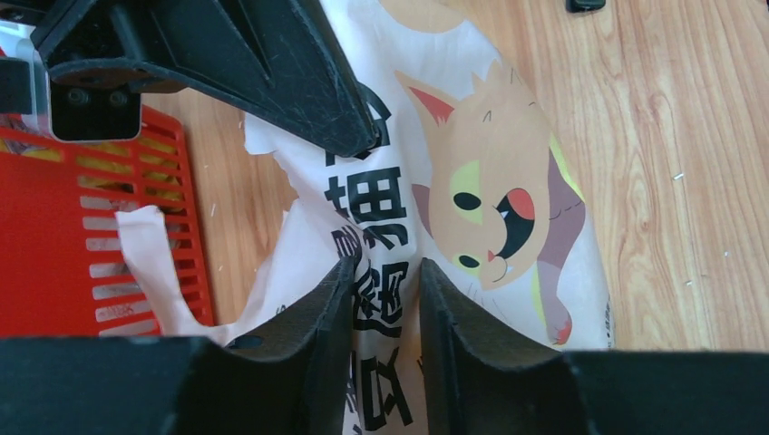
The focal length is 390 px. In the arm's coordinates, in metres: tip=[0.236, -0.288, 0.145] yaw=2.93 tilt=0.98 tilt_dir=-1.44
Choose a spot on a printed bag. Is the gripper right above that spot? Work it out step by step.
Printed bag: pixel (490, 181)
Going straight down, the gripper lands at: (387, 267)
Offset right in the image ≈ 0.032 m
Offset up in the image ≈ 0.035 m
Image right, in the arm's axes = (cos(yaw), sin(yaw)) = (cos(2.93), sin(2.93)) = (-0.978, 0.210)
Image up, in the arm's axes = (-sin(yaw), cos(yaw)) = (-0.210, -0.978)
Move = offset right · image right + offset up · image up = 0.032 · (-0.978, 0.210) + 0.035 · (-0.210, -0.978) = (-0.039, -0.028) m
Goal = tip + move = (0.236, -0.288) + (-0.039, -0.028) = (0.197, -0.316) m
Length of the move = √((-0.039)² + (-0.028)²) = 0.048 m
Lined up (within 0.02 m)? 0.048 ≥ 0.02, so no
